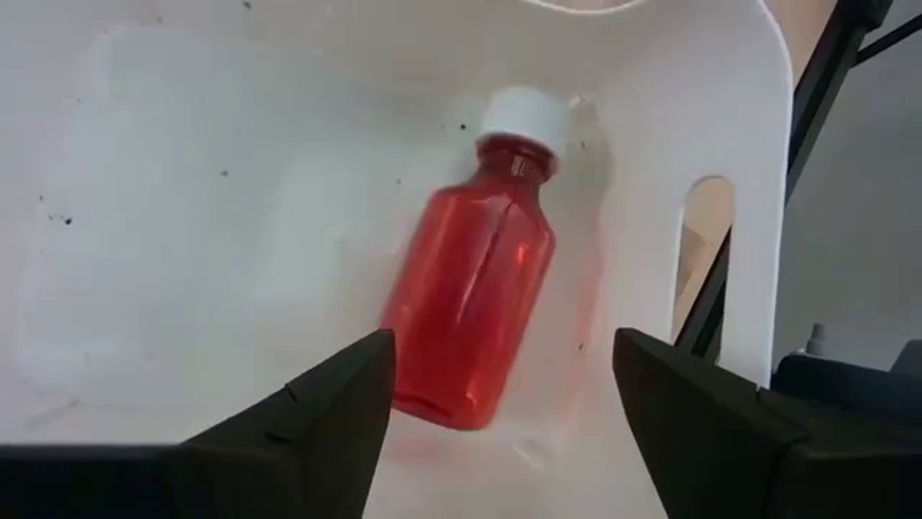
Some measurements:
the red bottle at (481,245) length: 11.6 cm.
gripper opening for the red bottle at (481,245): 4.3 cm.
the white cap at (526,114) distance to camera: 15.7 cm.
